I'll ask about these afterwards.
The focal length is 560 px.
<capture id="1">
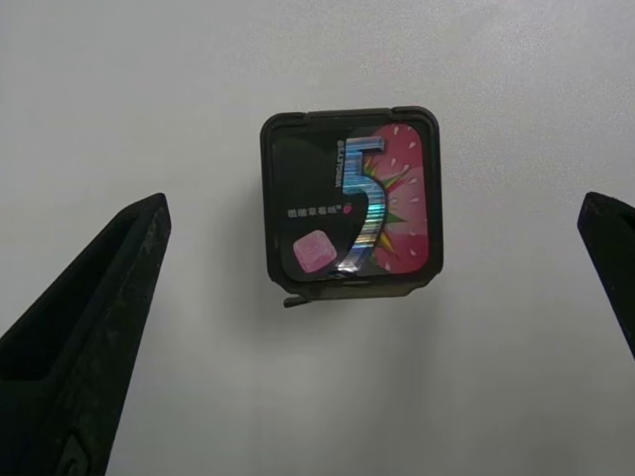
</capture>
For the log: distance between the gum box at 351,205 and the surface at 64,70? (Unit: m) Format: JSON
{"estimate_m": 0.140}
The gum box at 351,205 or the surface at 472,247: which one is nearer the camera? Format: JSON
{"estimate": "gum box at 351,205"}
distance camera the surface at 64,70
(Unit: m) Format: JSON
{"estimate_m": 0.208}
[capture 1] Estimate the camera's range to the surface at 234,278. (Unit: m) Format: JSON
{"estimate_m": 0.213}
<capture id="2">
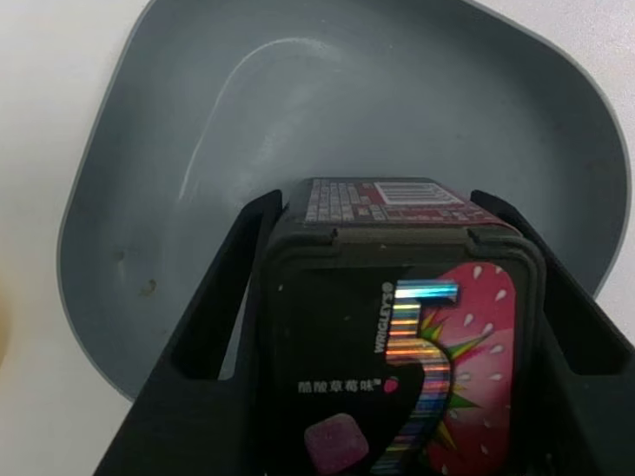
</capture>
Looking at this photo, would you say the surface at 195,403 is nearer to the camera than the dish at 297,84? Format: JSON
{"estimate": true}
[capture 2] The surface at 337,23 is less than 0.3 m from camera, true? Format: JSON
{"estimate": true}
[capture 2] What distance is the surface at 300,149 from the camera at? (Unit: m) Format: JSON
{"estimate_m": 0.161}
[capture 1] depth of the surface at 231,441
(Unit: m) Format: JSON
{"estimate_m": 0.219}
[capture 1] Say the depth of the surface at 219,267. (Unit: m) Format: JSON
{"estimate_m": 0.212}
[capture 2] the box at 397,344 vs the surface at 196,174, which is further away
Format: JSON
{"estimate": "surface at 196,174"}
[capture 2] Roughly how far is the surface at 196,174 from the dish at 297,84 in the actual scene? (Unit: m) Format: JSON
{"estimate_m": 0.039}
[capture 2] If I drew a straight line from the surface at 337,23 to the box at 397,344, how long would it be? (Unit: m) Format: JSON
{"estimate_m": 0.096}
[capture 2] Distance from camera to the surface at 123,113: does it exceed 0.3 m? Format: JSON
{"estimate": false}
